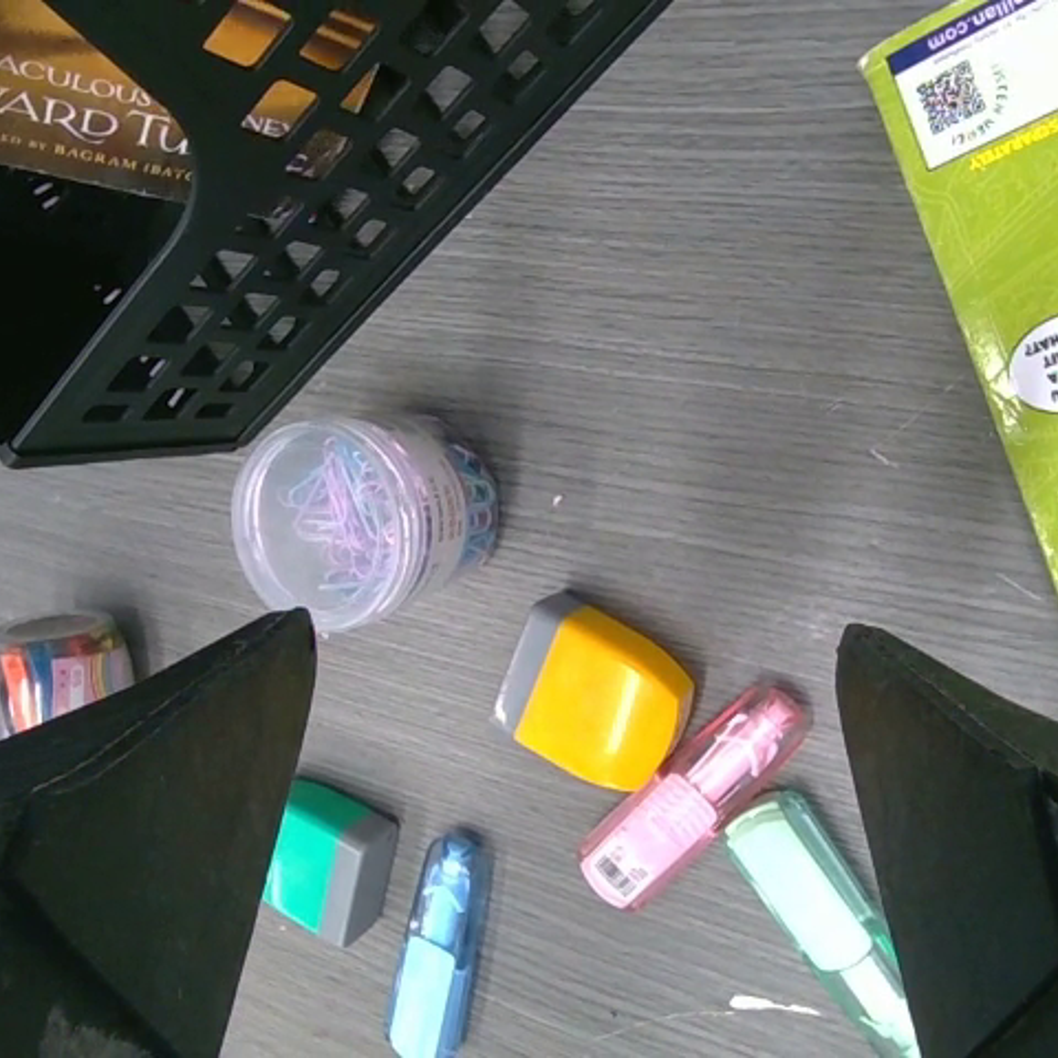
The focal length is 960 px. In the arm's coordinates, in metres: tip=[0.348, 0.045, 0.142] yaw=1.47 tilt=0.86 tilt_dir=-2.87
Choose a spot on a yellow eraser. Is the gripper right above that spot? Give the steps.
Yellow eraser: pixel (598, 688)
Going straight down, the gripper lands at: (759, 551)
Gap right in the image ≈ -0.039 m
Gap up in the image ≈ -0.038 m
Image right, in the arm's axes = (cos(yaw), sin(yaw)) = (cos(1.47), sin(1.47)) = (0.101, 0.995)
Image up, in the arm's axes = (-sin(yaw), cos(yaw)) = (-0.995, 0.101)
Move = gap right · image right + gap up · image up = -0.039 · (0.101, 0.995) + (-0.038) · (-0.995, 0.101) = (0.034, -0.043) m
Goal = tip + move = (0.348, 0.045) + (0.034, -0.043) = (0.382, 0.002) m
Length of the move = √(0.034² + (-0.043)²) = 0.055 m
Lined up (within 0.02 m)? 0.055 ≥ 0.02, so no
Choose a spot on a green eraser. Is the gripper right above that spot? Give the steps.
Green eraser: pixel (331, 860)
Going straight down, the gripper lands at: (759, 551)
Gap right in the image ≈ -0.138 m
Gap up in the image ≈ -0.108 m
Image right, in the arm's axes = (cos(yaw), sin(yaw)) = (cos(1.47), sin(1.47)) = (0.101, 0.995)
Image up, in the arm's axes = (-sin(yaw), cos(yaw)) = (-0.995, 0.101)
Move = gap right · image right + gap up · image up = -0.138 · (0.101, 0.995) + (-0.108) · (-0.995, 0.101) = (0.094, -0.148) m
Goal = tip + move = (0.348, 0.045) + (0.094, -0.148) = (0.442, -0.103) m
Length of the move = √(0.094² + (-0.148)²) = 0.175 m
Lined up (within 0.02 m)? 0.175 ≥ 0.02, so no
